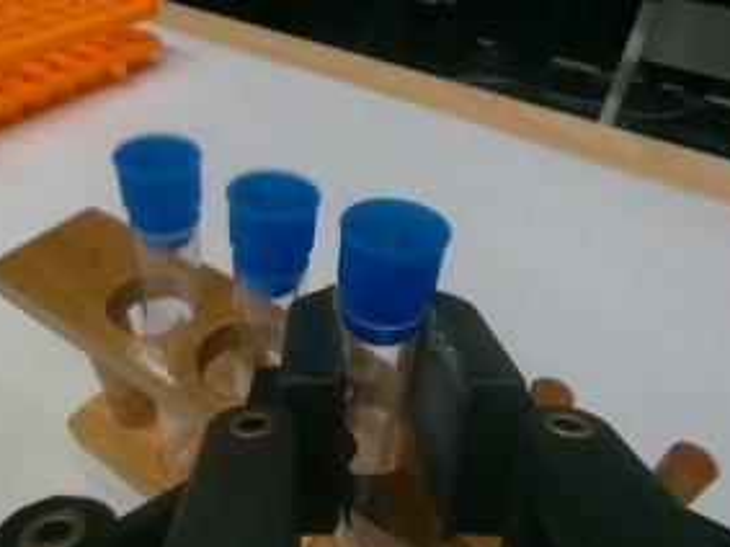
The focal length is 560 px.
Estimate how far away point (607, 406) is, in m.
0.217
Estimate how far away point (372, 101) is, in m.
0.399
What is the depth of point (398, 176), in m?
0.331
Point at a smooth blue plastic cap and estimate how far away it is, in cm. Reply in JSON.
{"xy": [274, 197], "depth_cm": 9.2}
